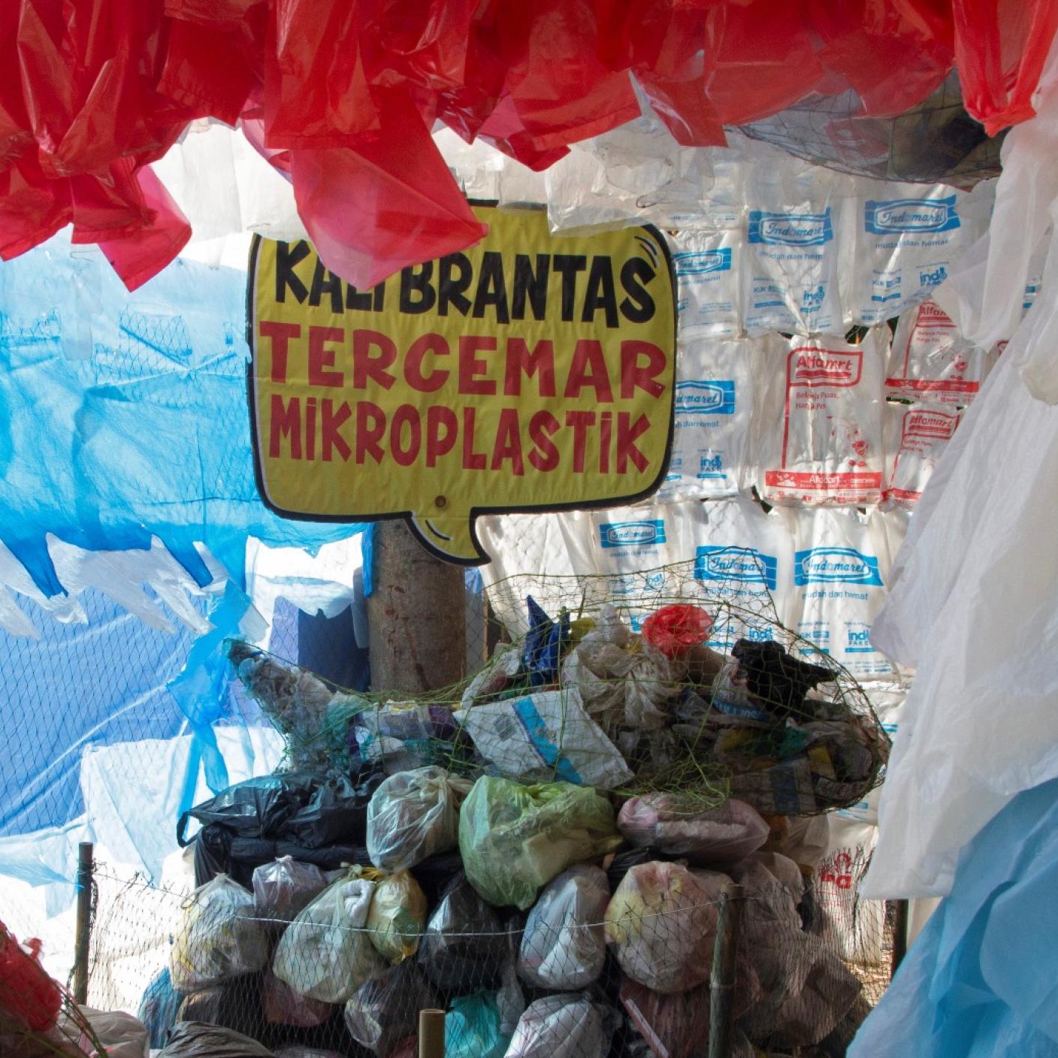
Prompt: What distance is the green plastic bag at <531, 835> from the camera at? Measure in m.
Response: ~3.98 metres

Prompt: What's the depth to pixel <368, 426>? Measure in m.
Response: ~4.45 metres

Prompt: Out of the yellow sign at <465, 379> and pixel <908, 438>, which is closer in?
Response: the yellow sign at <465, 379>

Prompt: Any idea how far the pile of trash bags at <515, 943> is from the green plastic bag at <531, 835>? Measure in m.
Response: ~0.24 metres

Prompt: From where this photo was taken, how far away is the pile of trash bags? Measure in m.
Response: ~4.04 metres

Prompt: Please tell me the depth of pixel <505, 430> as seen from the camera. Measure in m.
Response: ~4.51 metres

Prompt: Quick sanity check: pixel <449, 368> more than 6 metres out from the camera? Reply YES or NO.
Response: NO

